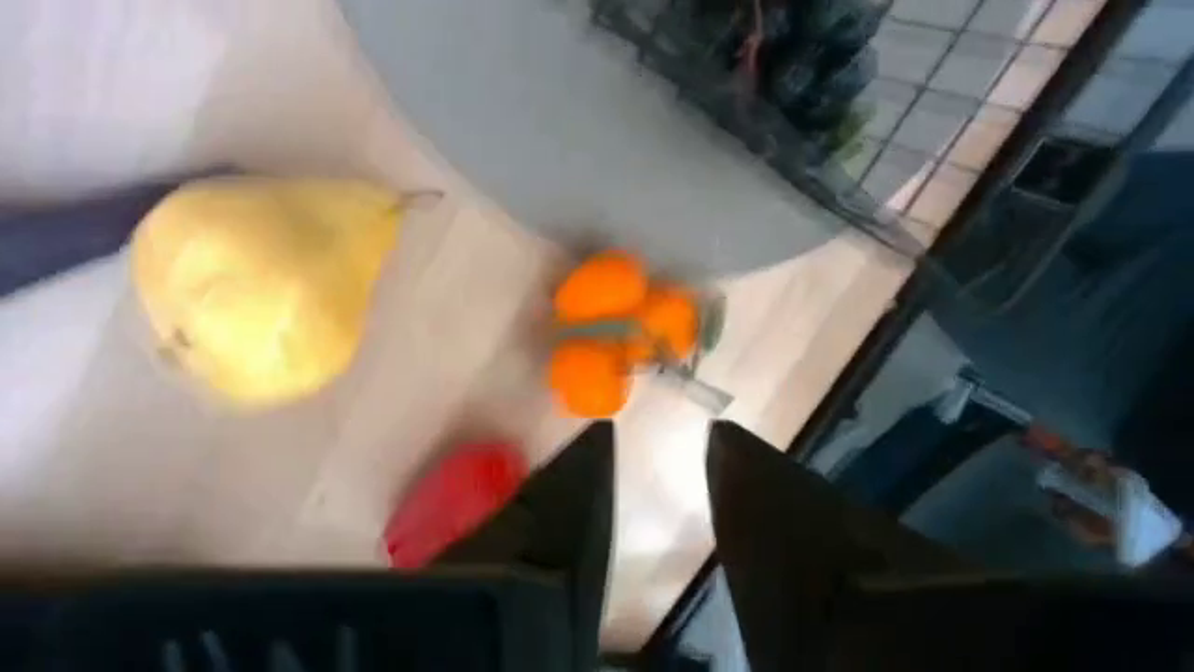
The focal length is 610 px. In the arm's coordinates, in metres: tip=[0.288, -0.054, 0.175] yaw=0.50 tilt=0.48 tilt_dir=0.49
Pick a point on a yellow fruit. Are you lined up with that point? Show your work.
Yellow fruit: pixel (258, 249)
Going straight down, the gripper lands at: (432, 255)
Error right in the image ≈ -0.064 m
Error up in the image ≈ 0.018 m
Image right, in the arm's axes = (cos(yaw), sin(yaw)) = (cos(0.50), sin(0.50)) = (0.878, 0.479)
Image up, in the arm's axes = (-sin(yaw), cos(yaw)) = (-0.479, 0.878)
Move = error right * image right + error up * image up = -0.064 * (0.878, 0.479) + 0.018 * (-0.479, 0.878) = (-0.065, -0.015) m
Goal = tip + move = (0.288, -0.054) + (-0.065, -0.015) = (0.223, -0.069) m
Distance to move = sqrt((-0.065)^2 + (-0.015)^2) = 0.067 m
Lined up (within 0.02 m)? 0.067 >= 0.02, so no
